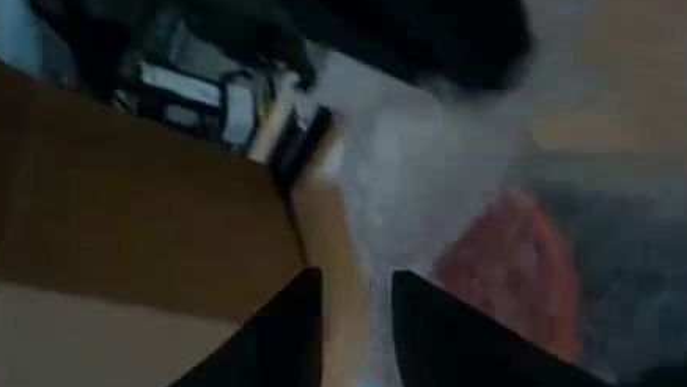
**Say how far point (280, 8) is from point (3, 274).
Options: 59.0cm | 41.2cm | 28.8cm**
28.8cm

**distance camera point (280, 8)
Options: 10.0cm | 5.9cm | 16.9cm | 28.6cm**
10.0cm

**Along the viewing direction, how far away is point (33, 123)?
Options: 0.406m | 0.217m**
0.406m

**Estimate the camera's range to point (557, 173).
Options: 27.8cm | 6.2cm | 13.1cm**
27.8cm

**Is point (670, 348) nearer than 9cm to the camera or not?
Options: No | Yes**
No

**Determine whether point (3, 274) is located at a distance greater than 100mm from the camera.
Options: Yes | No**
Yes

